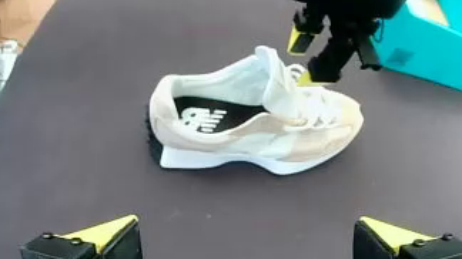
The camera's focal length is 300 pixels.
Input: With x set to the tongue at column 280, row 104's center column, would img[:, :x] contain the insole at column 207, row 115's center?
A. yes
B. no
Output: A
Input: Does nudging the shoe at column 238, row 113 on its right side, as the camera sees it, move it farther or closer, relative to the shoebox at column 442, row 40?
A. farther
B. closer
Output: A
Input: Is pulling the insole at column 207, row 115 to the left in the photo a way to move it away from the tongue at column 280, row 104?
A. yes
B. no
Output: A
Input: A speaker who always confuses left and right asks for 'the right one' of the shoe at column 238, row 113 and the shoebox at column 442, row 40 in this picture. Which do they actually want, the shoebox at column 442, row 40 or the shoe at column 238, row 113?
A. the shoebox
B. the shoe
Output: B
